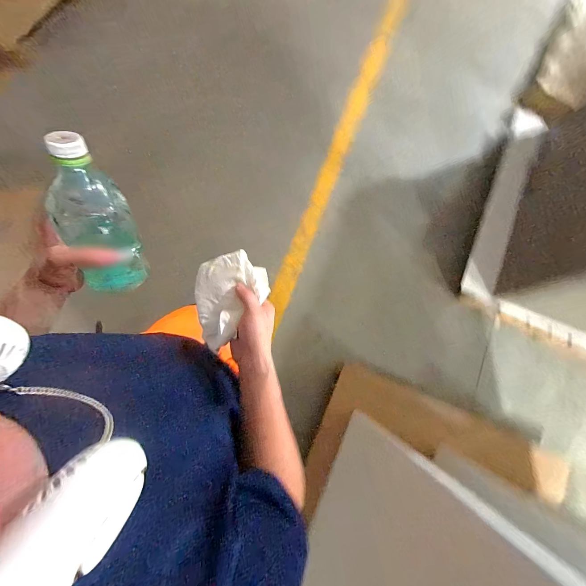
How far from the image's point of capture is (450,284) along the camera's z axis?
1525 mm

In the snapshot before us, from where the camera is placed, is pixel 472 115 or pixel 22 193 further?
pixel 472 115

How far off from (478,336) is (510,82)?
160.0 cm

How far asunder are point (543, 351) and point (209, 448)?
2.013 meters

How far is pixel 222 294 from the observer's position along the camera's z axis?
414mm

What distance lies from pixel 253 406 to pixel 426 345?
4.799 ft

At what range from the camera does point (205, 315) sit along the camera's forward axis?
0.419 metres

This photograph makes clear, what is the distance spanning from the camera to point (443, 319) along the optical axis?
151.5 cm

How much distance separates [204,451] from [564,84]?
2548 millimetres

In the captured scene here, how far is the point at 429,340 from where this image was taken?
157.0 cm

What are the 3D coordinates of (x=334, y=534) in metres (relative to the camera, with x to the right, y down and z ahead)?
(0.104, 0.607, 0.688)

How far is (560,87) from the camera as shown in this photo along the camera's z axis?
1608 millimetres

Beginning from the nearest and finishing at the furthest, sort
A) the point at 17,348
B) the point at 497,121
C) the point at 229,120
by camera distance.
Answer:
the point at 17,348 → the point at 229,120 → the point at 497,121

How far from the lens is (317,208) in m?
1.497

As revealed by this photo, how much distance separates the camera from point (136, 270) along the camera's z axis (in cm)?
37.9

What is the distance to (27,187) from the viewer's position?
55.64 inches

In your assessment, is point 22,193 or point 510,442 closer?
point 510,442

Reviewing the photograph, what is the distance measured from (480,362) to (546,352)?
513 mm

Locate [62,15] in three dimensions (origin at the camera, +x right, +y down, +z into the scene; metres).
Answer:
(-1.137, -1.365, 1.346)

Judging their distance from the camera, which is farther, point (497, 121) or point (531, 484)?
point (497, 121)

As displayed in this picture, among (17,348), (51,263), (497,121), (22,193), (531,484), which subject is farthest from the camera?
(497,121)

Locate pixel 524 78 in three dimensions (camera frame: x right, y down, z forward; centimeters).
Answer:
(142.9, -132.4, 168.5)

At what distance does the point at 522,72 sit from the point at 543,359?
1763 mm
